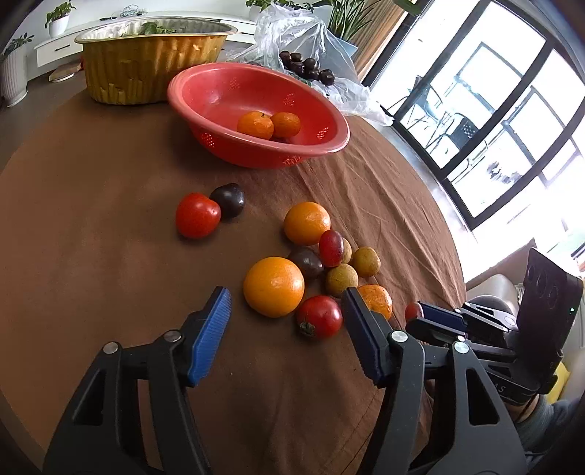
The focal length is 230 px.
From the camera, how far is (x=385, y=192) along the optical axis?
0.960 feet

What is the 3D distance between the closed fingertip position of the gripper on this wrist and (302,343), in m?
0.05

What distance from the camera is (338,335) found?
16.0cm

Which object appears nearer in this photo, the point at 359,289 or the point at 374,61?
the point at 359,289

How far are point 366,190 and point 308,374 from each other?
22.9 cm

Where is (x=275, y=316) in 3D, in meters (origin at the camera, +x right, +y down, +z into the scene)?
(-0.006, 0.052, 0.135)

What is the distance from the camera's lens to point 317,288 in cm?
17.4

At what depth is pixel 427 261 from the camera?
0.25m

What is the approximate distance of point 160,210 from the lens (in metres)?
0.16

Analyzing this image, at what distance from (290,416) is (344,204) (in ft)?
0.70

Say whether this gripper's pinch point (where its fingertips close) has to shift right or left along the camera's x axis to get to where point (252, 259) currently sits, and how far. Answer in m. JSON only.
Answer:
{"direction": "left", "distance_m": 0.024}

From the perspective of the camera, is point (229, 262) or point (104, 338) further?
point (229, 262)

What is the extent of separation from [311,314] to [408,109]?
105.18 inches

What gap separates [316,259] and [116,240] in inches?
5.82

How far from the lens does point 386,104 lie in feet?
6.96

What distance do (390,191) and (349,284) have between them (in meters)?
0.21

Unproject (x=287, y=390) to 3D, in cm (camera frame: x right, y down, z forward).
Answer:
(0.1, 10.4, 12.5)

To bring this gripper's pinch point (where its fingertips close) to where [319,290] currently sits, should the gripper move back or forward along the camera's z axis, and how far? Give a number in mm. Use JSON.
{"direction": "forward", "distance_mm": 44}

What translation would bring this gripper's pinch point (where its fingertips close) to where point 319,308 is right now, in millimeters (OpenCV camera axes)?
(22, 13, 9)

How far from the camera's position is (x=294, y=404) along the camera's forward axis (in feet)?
0.40

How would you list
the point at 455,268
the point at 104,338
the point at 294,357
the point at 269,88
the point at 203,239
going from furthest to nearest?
1. the point at 455,268
2. the point at 269,88
3. the point at 203,239
4. the point at 294,357
5. the point at 104,338

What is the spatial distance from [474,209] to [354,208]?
2.21 metres

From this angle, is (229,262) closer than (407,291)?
Yes

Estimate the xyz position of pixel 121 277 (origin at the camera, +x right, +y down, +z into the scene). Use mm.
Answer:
(-110, 29, 121)

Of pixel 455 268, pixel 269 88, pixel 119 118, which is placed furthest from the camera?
pixel 455 268

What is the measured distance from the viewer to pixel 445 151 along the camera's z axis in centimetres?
178.7

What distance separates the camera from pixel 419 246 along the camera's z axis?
0.855ft
